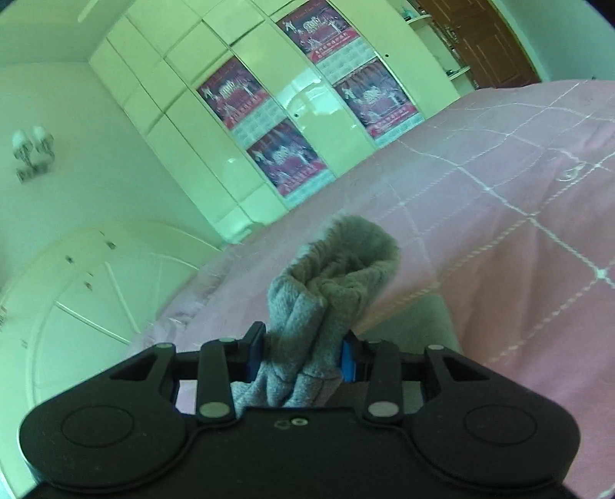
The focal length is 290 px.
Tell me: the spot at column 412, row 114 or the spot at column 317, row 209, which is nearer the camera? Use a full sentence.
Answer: Of the spot at column 412, row 114 and the spot at column 317, row 209, the lower depth value goes to the spot at column 317, row 209.
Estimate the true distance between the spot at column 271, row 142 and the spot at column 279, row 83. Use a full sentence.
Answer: The distance from the spot at column 271, row 142 to the spot at column 279, row 83 is 0.42 m.
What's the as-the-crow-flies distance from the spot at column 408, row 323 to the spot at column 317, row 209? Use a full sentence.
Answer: The actual distance between the spot at column 408, row 323 and the spot at column 317, row 209 is close to 0.83 m.
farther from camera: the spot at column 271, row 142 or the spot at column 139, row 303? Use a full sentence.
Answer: Checking the spot at column 271, row 142 against the spot at column 139, row 303, the farther from the camera turns out to be the spot at column 271, row 142.
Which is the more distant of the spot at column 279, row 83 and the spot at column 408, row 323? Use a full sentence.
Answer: Measured from the camera, the farther of the spot at column 279, row 83 and the spot at column 408, row 323 is the spot at column 279, row 83.
